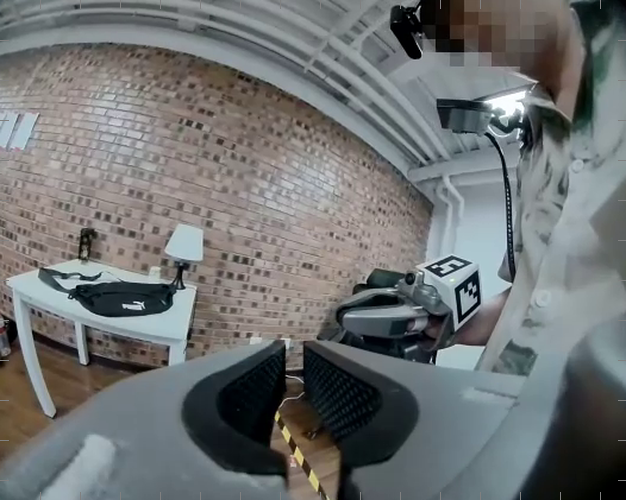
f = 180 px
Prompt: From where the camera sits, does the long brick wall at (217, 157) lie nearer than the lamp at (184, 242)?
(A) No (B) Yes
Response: A

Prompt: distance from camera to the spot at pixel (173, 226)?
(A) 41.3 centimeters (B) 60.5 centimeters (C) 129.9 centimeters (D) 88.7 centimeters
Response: D

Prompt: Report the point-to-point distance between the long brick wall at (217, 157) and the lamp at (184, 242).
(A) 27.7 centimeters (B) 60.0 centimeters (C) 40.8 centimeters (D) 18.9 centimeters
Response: B

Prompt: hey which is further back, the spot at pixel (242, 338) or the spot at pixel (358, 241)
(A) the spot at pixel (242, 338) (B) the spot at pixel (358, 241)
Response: B

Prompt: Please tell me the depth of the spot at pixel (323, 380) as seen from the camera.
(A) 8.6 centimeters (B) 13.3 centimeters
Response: A

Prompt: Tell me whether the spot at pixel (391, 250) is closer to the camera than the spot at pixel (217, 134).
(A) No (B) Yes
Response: A

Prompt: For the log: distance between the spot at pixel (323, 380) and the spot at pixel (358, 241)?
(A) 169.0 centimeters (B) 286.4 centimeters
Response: A

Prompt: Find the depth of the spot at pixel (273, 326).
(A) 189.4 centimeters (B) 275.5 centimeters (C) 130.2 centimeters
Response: C

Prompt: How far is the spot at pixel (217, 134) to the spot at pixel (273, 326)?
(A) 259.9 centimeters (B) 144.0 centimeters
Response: B

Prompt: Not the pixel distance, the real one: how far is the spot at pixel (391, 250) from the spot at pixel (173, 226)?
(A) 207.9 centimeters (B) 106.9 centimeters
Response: A

